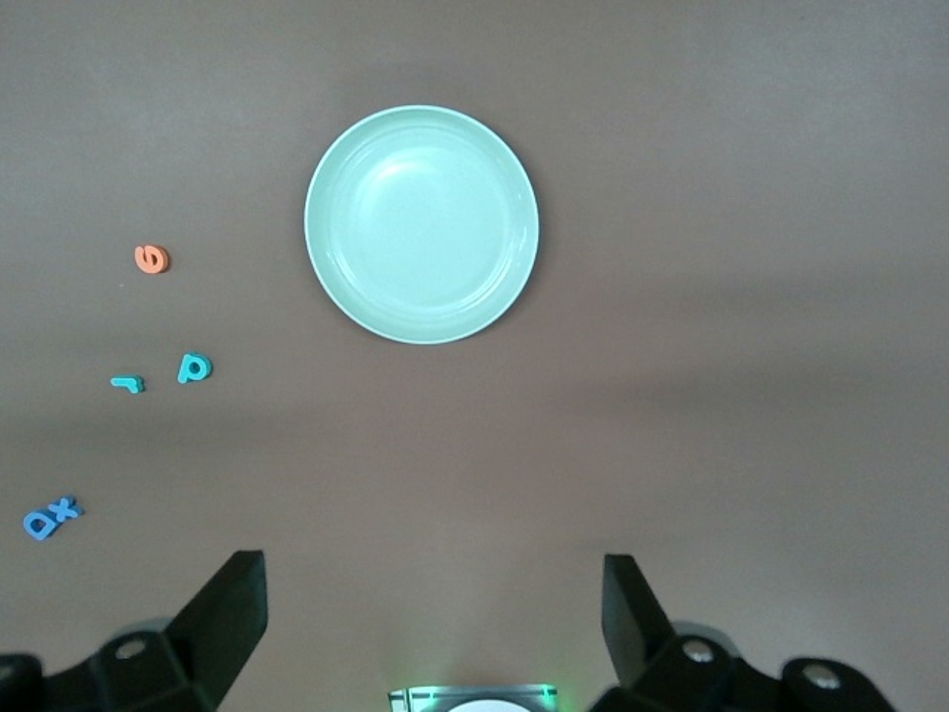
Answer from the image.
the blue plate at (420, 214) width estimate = 0.197 m
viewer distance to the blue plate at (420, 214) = 0.502 m
